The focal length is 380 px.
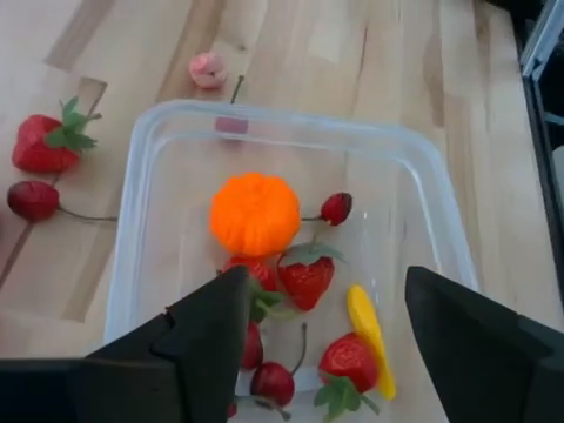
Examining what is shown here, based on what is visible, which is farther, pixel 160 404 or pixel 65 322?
pixel 65 322

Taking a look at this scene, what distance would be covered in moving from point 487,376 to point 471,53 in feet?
1.351

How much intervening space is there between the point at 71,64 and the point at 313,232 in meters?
0.203

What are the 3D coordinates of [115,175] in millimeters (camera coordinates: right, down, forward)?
(-103, -22, 239)

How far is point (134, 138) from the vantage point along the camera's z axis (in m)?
0.176

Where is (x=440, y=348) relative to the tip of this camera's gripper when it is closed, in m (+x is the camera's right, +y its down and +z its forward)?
(0.022, 0.011, -0.024)

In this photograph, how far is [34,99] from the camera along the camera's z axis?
9.74 inches

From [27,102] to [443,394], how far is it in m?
0.278

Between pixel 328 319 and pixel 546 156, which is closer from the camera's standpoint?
pixel 328 319

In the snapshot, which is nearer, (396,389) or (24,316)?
(24,316)

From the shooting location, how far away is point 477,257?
28.1 centimetres

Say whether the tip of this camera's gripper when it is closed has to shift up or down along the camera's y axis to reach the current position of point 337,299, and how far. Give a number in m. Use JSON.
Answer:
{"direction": "down", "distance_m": 0.035}

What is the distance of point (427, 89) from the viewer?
349mm

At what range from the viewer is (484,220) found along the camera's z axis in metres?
0.298

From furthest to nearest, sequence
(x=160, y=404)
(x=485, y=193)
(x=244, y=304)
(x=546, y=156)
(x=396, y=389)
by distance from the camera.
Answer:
(x=546, y=156) → (x=485, y=193) → (x=396, y=389) → (x=244, y=304) → (x=160, y=404)

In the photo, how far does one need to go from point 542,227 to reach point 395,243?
14.5 centimetres

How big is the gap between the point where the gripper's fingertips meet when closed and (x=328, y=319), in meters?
0.133

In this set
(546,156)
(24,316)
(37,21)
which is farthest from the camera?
(546,156)

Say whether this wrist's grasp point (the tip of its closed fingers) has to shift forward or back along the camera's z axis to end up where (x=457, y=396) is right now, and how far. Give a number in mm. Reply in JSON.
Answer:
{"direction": "back", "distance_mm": 31}

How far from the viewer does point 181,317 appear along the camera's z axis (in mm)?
72

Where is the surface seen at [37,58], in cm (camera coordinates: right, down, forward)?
(-16.5, -10.3, 26.1)

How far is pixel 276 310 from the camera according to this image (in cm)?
22.1

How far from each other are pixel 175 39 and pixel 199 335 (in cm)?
28.7

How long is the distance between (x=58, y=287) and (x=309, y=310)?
13.7 centimetres

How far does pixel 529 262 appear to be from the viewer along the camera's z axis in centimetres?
29.1

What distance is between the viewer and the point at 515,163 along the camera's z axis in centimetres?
33.5

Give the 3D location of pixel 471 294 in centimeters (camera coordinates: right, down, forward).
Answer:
(4.2, 1.9, 8.3)
